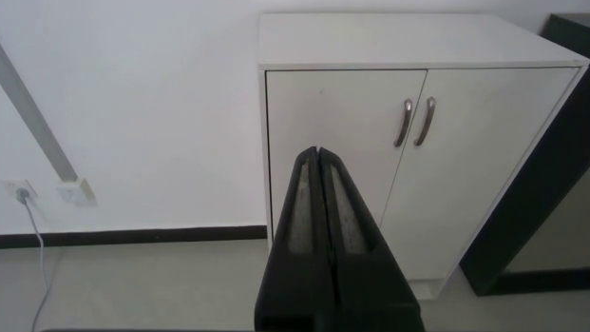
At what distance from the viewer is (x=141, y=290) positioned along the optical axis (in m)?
0.974

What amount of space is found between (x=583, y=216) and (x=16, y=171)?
148.8cm

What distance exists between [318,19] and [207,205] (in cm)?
65.9

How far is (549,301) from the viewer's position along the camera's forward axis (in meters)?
1.001

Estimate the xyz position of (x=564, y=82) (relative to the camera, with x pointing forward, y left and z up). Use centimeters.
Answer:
(50.1, -43.0, 13.3)

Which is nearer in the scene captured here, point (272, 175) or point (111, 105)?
point (272, 175)

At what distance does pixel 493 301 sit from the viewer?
995 mm

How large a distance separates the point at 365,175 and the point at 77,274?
1005mm

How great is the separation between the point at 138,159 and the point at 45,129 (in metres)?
0.224

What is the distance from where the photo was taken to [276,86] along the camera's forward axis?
0.449 meters

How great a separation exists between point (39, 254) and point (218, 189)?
0.689m

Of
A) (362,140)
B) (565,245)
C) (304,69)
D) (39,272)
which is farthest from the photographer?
(39,272)

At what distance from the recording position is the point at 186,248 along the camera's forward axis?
1.083 meters

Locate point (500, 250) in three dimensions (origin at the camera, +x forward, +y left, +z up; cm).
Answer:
(85.7, -56.5, -23.3)

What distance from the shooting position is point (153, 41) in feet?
2.209

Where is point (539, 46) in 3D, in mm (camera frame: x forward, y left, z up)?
(525, -408, 200)

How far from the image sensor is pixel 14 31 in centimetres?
64.3

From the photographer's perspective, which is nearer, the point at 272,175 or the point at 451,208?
the point at 272,175

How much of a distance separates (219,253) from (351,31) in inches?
32.54

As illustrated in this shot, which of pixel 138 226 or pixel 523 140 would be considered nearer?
pixel 523 140

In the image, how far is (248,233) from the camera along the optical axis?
109.6cm

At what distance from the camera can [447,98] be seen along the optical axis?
0.499 m

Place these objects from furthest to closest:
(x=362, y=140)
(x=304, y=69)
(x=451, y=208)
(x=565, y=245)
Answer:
1. (x=565, y=245)
2. (x=451, y=208)
3. (x=362, y=140)
4. (x=304, y=69)
